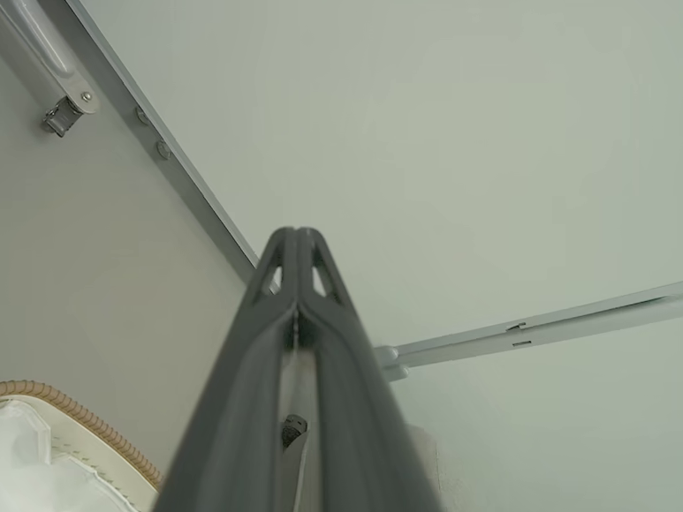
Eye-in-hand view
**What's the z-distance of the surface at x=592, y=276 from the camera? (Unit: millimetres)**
850 millimetres

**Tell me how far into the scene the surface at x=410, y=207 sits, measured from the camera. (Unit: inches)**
31.5 inches

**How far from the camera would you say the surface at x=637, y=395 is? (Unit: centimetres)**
101.8 centimetres

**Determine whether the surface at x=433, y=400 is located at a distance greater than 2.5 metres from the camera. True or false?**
false

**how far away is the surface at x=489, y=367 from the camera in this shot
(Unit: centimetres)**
101.4 centimetres

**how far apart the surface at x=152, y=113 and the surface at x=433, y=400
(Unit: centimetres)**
91.0 centimetres

